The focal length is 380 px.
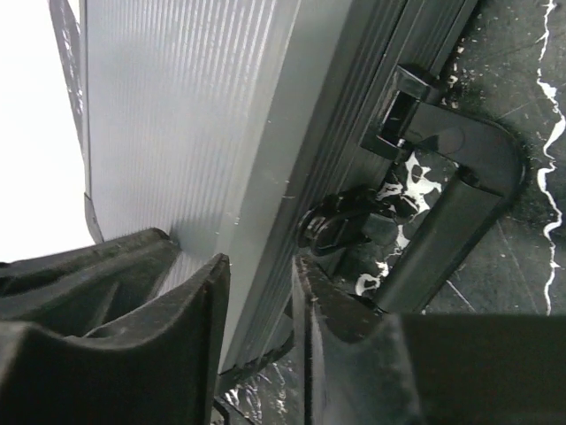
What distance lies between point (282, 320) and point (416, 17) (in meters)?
0.185

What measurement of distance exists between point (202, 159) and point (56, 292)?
9.1 centimetres

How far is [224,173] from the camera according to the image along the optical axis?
165 millimetres

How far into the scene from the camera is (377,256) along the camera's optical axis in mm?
238

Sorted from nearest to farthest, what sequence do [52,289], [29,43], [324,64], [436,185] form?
1. [324,64]
2. [52,289]
3. [436,185]
4. [29,43]

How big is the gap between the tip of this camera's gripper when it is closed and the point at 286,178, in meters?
0.034

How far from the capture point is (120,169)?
0.256 meters

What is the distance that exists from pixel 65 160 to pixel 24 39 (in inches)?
7.67

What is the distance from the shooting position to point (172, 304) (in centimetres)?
9.3

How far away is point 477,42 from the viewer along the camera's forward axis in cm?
17.0

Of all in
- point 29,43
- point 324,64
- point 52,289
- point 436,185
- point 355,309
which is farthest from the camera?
point 29,43

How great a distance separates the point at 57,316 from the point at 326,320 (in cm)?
15.1

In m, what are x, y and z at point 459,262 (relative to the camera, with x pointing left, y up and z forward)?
(-0.089, -0.025, 0.193)

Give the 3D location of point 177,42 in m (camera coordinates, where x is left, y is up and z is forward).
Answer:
(0.047, 0.075, 0.170)

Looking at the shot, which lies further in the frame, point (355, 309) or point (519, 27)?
point (519, 27)

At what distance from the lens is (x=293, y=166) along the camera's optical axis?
14.6cm

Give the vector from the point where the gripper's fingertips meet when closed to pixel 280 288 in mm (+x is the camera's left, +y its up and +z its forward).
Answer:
(-8, -23, 64)

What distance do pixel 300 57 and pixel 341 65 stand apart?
14mm

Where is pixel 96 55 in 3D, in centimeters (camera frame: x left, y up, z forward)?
(11.8, 9.9, 24.1)

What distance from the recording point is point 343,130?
0.505ft

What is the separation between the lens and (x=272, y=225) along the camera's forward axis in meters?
0.163

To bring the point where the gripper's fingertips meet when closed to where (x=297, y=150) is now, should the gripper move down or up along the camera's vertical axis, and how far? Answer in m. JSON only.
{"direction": "up", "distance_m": 0.042}

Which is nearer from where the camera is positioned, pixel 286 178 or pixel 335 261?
pixel 286 178

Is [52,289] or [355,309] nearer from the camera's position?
[355,309]

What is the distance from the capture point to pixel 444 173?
195mm

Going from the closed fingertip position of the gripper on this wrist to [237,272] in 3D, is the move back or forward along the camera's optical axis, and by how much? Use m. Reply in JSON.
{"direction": "forward", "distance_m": 0.034}

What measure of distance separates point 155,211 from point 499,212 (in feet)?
0.604
